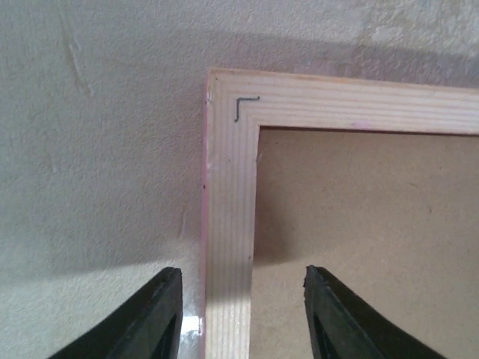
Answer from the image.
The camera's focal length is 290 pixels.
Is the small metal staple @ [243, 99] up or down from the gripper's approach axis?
Up
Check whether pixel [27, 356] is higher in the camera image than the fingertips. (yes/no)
No
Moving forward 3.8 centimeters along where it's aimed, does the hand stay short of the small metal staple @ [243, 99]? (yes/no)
No
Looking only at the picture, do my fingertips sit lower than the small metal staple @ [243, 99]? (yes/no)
Yes
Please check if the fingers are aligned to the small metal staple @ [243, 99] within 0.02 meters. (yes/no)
No
